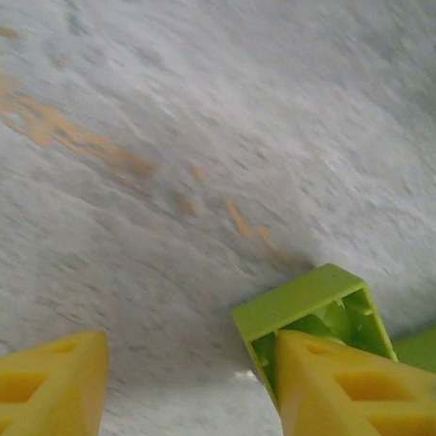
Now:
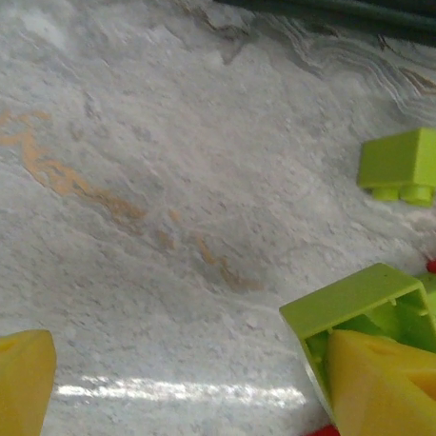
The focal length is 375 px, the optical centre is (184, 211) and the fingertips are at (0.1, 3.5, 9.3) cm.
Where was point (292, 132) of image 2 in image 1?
[357, 54]
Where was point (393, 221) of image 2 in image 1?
out of view
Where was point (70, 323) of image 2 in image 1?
[59, 316]
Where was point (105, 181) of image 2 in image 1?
[100, 124]
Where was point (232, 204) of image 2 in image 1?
[274, 153]
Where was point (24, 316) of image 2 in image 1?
out of view
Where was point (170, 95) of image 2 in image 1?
[186, 2]
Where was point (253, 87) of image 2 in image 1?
out of view
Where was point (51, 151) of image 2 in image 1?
[24, 84]
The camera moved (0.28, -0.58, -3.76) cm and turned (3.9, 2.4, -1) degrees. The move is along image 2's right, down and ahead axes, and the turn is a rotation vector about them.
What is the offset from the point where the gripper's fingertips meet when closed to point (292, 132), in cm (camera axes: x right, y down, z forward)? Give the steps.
Match in image 1: (357, 54)
Lens distortion: small
Corrected for the turn = (357, 54) rotated by (-3.9, -2.4, 1) degrees = (337, 88)
Disparity in x = 337 - 292 = 45 px
Pixels from centre = 337 - 184 = 153 px
Depth = (focal length · move right - pixels from centre · move ahead) / disparity = (375 · 0.28 - 153 · (-3.76)) / 45 = (105 - (-575.28)) / 45 = 680.28 / 45 = 15.1 cm
Right of the camera = (x - centre x) · depth / focal length = (292 - 184) · 15.1 / 375 = 4.3 cm
Down from the camera = (y - centre y) · depth / focal length = (132 - 211) · 15.1 / 375 = -3.2 cm
Offset = (right, down, depth) - fingertips = (4.3, -3.2, 15.1) - (0.1, 3.5, 9.3) = (4.2, -6.7, 5.8) cm
If I closed now, would that point be between the fingertips? no
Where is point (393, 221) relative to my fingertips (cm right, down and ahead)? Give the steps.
Match in image 1: out of view, so can't triangulate
Depth ≈ 15.7 cm
Right of the camera = (x - centre x) · depth / focal length = (393 - 184) · 15.7 / 375 = 8.8 cm
Down from the camera = (y - centre y) · depth / focal length = (221 - 211) · 15.7 / 375 = 0.4 cm
Offset = (right, down, depth) - fingertips = (8.8, 0.4, 15.7) - (0.1, 3.5, 9.3) = (8.7, -3.1, 6.4) cm
If I closed now, would that point be between the fingertips? no
